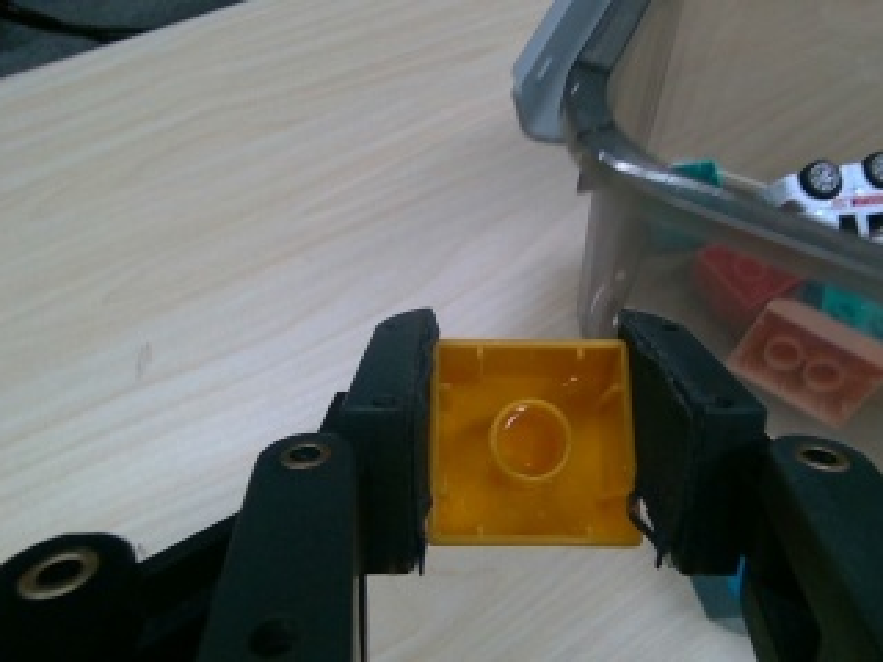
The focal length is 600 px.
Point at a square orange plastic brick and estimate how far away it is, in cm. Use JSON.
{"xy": [533, 464], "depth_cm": 9.4}
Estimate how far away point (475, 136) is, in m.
0.320
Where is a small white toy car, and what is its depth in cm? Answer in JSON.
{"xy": [854, 197], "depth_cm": 24.4}
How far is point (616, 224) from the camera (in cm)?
17.6
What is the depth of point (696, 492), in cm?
7.5
